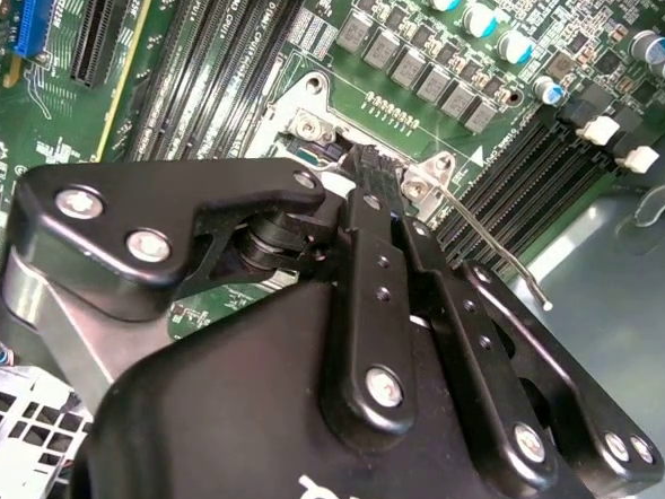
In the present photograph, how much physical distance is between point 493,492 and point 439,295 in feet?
0.14

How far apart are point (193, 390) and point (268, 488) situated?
16 mm

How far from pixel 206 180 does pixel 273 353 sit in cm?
4.3

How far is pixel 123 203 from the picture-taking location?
7.8 centimetres

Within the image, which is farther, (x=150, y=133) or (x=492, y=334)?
(x=150, y=133)

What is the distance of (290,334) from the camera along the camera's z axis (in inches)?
3.06

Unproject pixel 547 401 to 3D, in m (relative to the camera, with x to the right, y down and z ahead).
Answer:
(0.051, 0.036, 0.105)

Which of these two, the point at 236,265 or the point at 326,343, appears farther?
the point at 236,265

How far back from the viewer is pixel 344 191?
0.476 feet

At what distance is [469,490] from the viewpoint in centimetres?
6.8

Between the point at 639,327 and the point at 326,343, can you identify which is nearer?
the point at 326,343

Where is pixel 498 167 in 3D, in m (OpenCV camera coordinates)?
(0.063, -0.031, 0.170)

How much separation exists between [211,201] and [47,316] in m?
0.04

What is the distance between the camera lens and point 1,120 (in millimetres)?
164

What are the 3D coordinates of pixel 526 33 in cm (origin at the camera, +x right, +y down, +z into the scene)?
(6.4, -7.1, 14.5)

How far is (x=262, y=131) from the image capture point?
0.17m

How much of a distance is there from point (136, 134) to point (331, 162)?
0.236ft

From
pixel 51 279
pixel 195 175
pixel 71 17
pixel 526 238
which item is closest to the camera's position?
pixel 51 279

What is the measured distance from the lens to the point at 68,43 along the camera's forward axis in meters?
0.15

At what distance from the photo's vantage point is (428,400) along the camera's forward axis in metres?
0.08

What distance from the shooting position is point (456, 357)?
3.45 inches

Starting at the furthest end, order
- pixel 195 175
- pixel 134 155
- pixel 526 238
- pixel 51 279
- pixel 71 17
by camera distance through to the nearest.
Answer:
1. pixel 526 238
2. pixel 134 155
3. pixel 71 17
4. pixel 195 175
5. pixel 51 279

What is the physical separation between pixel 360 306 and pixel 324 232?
4.2cm
